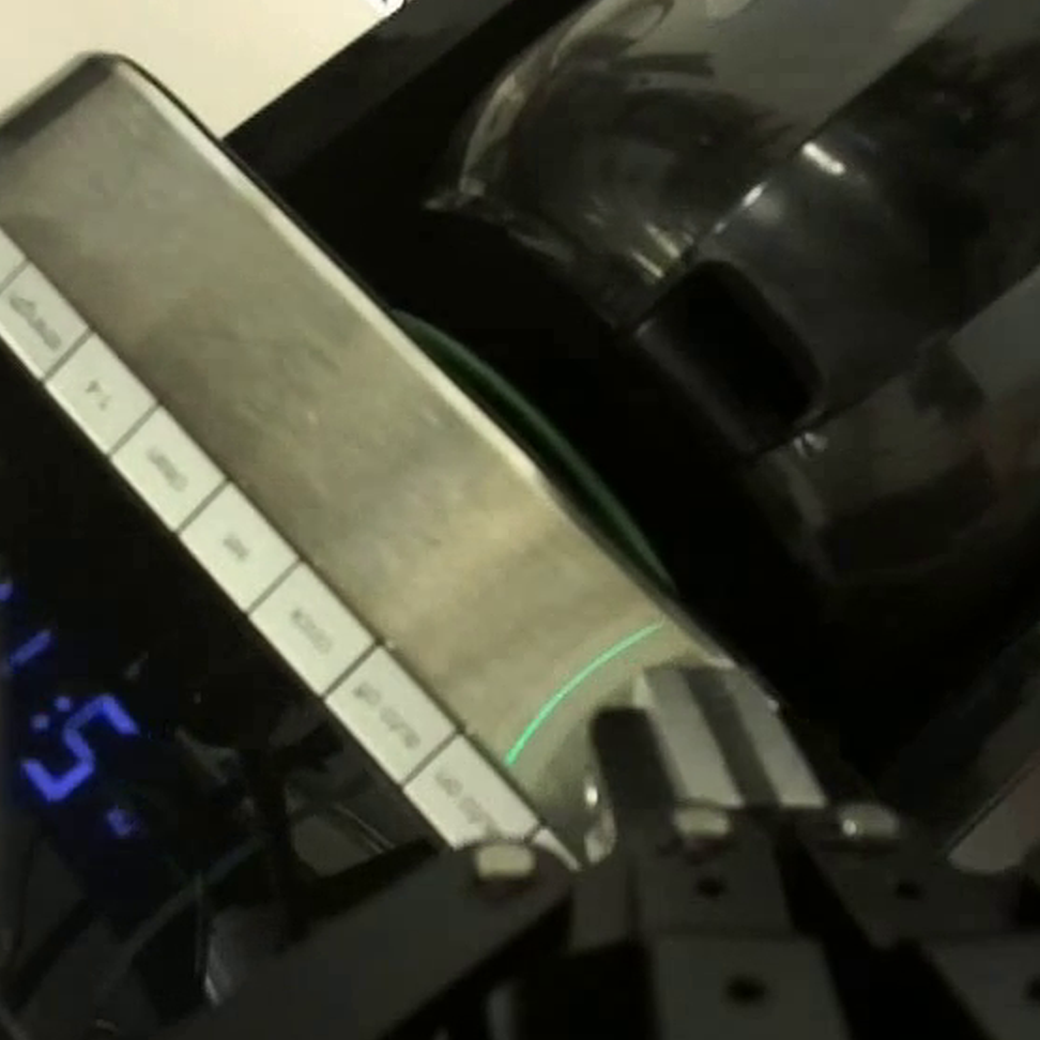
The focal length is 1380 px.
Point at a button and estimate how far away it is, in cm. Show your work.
Position in the image: (385, 710)
Opposite edges: (349, 672), (428, 755)
Apparent size = √((428 - 349)² + (755 - 672)²) = 115 px
Physical size ≈ 1.5 cm
Distance from the camera = focal length × physical size / apparent size = 1380 × 1.5 / 115 = 18.0 cm
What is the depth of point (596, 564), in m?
0.191
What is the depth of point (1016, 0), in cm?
16.5
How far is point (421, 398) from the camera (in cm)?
20.0
